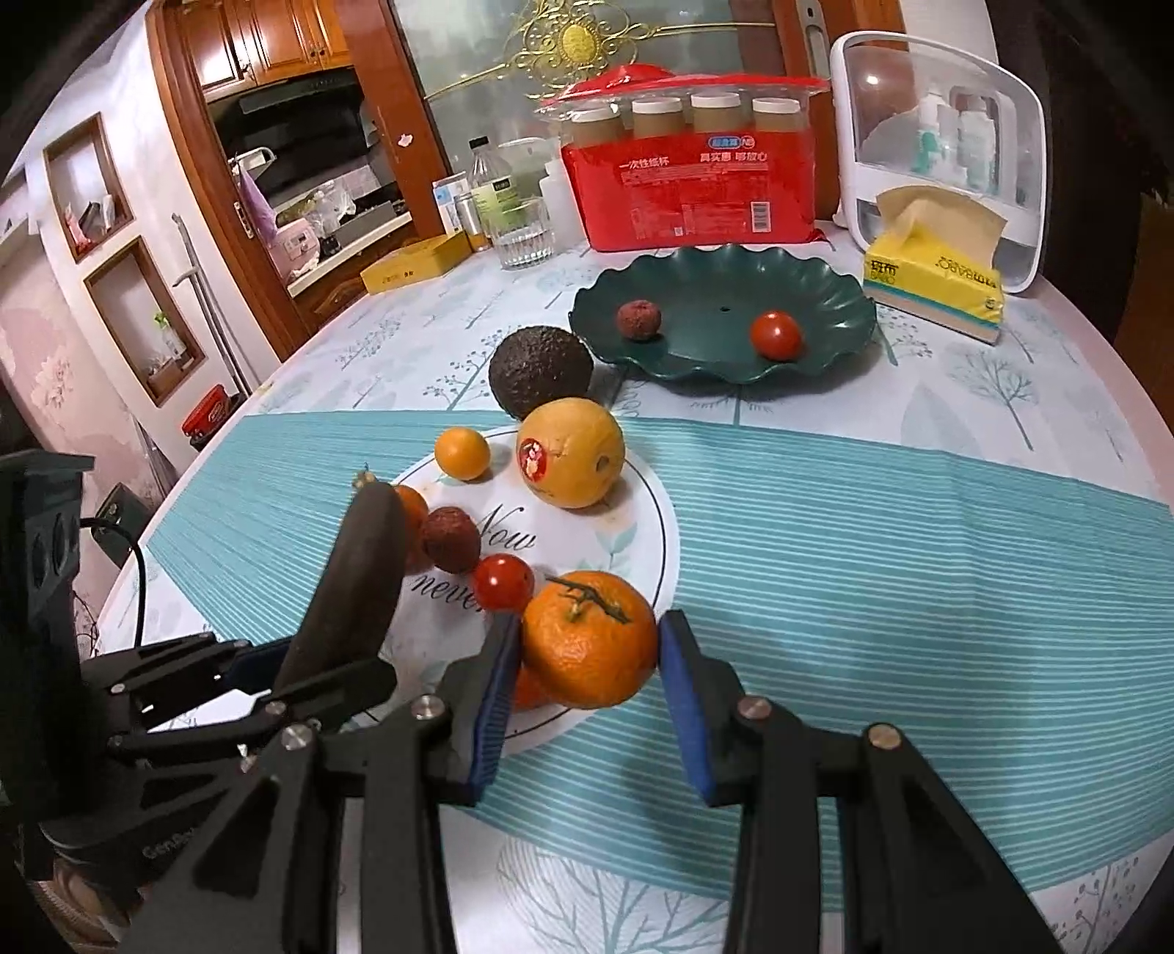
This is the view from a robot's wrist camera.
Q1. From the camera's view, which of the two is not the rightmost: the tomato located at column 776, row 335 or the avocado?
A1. the avocado

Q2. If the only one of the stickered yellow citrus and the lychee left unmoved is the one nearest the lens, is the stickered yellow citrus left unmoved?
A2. yes

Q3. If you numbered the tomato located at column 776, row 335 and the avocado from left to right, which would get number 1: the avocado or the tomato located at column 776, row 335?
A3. the avocado

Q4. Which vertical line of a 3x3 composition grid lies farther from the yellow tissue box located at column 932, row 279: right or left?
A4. left

